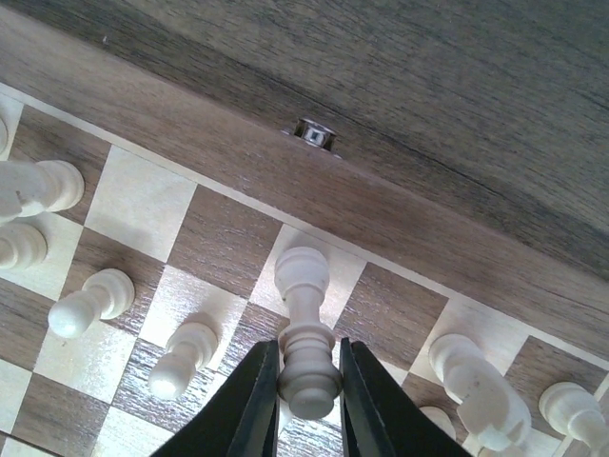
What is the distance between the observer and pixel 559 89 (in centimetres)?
13.5

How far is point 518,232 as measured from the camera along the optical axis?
0.144m

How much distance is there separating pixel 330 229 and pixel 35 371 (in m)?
0.120

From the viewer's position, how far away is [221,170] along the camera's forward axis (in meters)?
0.120

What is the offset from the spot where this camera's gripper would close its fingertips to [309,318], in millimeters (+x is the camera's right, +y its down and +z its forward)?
(0, -10, 7)

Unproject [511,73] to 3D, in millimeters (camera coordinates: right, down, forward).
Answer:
(76, -57, 135)

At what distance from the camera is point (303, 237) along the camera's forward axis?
0.123 meters

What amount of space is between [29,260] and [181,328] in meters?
0.054

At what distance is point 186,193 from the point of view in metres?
0.122

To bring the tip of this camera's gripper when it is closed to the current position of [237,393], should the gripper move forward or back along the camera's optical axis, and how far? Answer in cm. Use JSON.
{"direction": "back", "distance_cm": 2.9}

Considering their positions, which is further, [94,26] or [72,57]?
[94,26]

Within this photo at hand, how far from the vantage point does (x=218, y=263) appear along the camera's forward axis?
4.94 inches

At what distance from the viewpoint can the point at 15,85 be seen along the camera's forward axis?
11.8cm

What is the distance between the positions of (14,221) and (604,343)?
205 millimetres

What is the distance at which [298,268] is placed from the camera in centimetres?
11.5

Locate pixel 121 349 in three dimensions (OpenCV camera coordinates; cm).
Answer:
(-6.5, 4.4, 13.2)

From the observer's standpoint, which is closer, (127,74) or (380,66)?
(127,74)

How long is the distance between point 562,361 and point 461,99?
9.9cm

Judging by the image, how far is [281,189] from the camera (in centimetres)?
12.0

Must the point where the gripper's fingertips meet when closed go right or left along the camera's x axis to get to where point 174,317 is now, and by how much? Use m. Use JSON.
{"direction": "left", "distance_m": 0.046}

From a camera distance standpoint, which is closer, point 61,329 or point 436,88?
point 61,329

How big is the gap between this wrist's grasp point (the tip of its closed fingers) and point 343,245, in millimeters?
42

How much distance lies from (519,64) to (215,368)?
0.156 metres

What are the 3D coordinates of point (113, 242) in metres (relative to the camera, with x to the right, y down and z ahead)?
(-0.064, 0.005, 0.126)

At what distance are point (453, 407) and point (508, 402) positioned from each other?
4.3 cm
